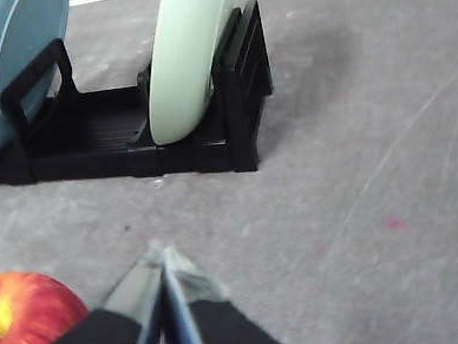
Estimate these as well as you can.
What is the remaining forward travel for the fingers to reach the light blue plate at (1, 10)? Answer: Roughly 24.8 centimetres
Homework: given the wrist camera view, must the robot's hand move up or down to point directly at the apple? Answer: Down
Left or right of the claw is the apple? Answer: Left
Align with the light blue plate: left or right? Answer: Left
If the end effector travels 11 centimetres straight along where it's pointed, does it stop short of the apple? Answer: No
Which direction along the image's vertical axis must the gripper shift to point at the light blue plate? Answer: Up
